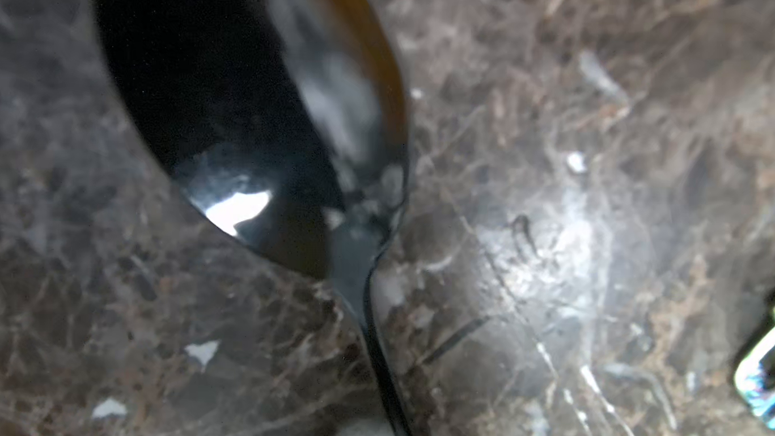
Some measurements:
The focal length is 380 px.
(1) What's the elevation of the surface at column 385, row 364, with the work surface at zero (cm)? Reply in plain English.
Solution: Its height is 0.0 cm.
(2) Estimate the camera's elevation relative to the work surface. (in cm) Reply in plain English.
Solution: The camera is at 7.1 cm.
